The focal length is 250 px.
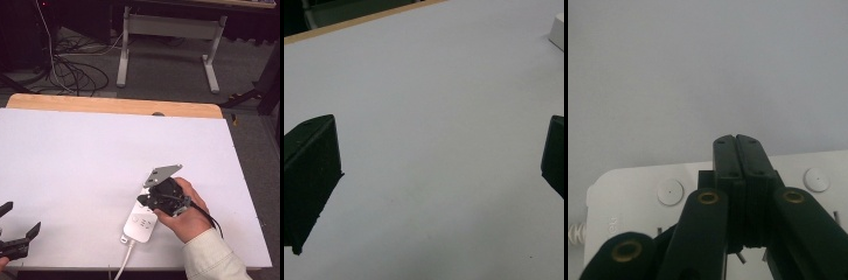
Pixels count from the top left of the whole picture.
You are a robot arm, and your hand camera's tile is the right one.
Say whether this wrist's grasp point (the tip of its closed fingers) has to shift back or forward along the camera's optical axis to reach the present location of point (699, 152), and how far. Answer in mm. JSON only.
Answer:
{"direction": "forward", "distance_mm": 73}

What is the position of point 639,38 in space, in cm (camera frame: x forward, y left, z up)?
(22.2, 6.0, 9.0)

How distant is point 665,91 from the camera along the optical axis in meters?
0.203

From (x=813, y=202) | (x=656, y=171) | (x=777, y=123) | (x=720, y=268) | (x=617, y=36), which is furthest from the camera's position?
(x=617, y=36)

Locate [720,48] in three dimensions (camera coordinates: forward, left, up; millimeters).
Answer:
(220, -11, 79)

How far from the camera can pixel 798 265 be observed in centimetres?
5.5

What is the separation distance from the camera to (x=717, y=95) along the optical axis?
203mm

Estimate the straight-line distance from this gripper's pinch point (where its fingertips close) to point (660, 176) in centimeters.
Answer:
5.2

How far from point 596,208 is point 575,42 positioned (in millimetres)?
156

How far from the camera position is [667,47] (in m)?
0.219

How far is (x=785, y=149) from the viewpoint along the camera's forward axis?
0.615ft

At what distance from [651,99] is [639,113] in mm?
15

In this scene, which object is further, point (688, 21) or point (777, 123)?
point (688, 21)

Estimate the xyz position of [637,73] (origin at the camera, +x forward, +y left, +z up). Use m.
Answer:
(0.209, 0.058, 0.054)

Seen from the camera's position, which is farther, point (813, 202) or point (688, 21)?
point (688, 21)

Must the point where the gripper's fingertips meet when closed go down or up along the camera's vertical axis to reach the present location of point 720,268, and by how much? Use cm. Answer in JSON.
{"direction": "down", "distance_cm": 1.8}

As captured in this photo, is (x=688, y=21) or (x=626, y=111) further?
(x=688, y=21)

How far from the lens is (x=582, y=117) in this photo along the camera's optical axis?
0.636 ft

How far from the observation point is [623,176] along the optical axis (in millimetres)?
147

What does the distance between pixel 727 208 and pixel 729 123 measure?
13.3cm

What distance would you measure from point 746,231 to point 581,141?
15.5cm

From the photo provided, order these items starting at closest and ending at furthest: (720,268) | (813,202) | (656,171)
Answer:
(720,268) < (813,202) < (656,171)

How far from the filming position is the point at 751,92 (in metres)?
0.204

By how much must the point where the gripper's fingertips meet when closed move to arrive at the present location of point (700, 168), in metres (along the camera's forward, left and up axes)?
(0.037, 0.013, -0.010)

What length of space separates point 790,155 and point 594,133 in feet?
0.460

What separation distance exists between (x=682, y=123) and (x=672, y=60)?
60mm

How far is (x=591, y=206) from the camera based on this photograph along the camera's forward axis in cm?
14.1
